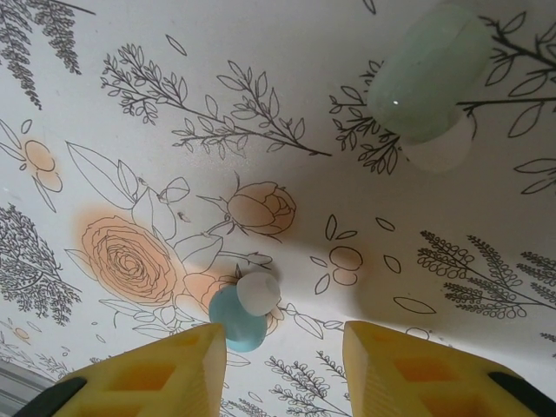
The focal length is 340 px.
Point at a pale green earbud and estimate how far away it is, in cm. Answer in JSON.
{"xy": [426, 74], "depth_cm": 6.2}
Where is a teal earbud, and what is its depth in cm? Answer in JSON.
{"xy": [236, 320], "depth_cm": 10.2}
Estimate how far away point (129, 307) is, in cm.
13.0
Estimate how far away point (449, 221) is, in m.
0.078
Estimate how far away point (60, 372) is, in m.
0.177
